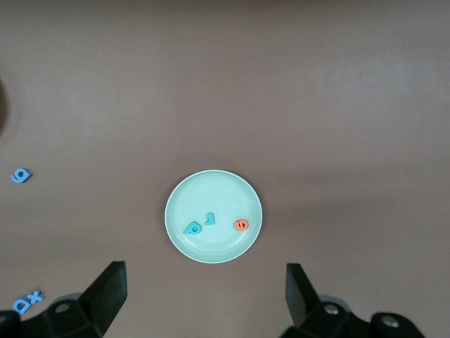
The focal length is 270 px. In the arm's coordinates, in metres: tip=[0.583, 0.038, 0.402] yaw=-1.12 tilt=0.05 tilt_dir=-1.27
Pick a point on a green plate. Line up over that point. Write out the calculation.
Green plate: at (211, 191)
Going straight down, the gripper lands at: (209, 175)
Offset right in the picture ≈ 0.002 m
Offset up in the picture ≈ -0.034 m
Picture right, in the arm's axes = (cos(yaw), sin(yaw)) = (cos(-1.12), sin(-1.12)) = (0.436, -0.900)
Picture up, in the arm's axes = (-sin(yaw), cos(yaw)) = (0.900, 0.436)
Move = offset right × picture right + offset up × picture up = 0.002 × (0.436, -0.900) + (-0.034) × (0.900, 0.436) = (-0.030, -0.017) m
New position = tip + move = (0.583, 0.038) + (-0.030, -0.017) = (0.553, 0.021) m
Length of the move = √((-0.030)² + (-0.017)²) = 0.034 m
Lined up to begin with (within 0.02 m)? 0.034 ≥ 0.02, so no
